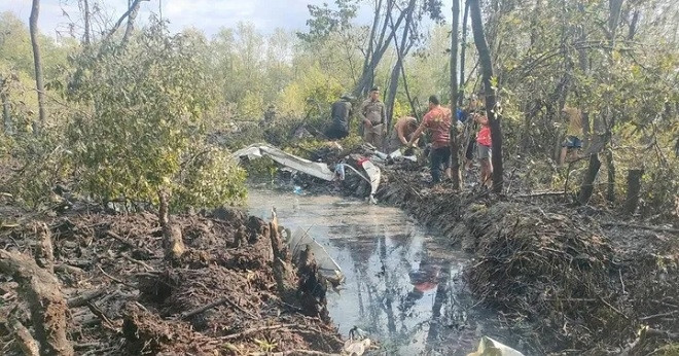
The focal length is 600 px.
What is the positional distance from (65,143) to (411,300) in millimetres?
4051

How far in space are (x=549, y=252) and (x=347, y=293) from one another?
2.20 metres

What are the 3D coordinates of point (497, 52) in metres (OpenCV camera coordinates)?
(2.38, -1.88, 8.98)

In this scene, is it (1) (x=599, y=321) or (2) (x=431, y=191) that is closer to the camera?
(1) (x=599, y=321)

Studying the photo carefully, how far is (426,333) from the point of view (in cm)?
552

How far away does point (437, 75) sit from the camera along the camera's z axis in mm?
28172

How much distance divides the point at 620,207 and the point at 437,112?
3.70 meters

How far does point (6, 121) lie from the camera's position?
7.79 m

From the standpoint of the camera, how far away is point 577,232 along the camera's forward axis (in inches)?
239

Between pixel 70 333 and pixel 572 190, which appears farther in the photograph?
pixel 572 190

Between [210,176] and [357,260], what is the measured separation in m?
2.23

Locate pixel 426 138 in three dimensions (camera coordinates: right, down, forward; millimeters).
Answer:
(2076, -946, 14219)

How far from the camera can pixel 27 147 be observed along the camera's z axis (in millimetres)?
7172

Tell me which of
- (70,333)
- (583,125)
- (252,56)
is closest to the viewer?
(70,333)

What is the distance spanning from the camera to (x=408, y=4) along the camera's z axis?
17.6 meters

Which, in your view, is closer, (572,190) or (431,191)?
(572,190)

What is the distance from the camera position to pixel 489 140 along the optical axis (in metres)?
9.83

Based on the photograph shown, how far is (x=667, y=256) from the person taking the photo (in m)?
4.95

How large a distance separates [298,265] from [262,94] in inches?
1223

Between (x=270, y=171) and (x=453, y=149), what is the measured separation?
5.39m

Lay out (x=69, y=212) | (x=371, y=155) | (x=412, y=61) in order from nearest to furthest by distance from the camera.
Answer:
(x=69, y=212)
(x=371, y=155)
(x=412, y=61)

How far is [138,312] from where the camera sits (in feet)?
13.0

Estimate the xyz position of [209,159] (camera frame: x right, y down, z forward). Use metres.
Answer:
(-1.67, -0.23, 7.66)
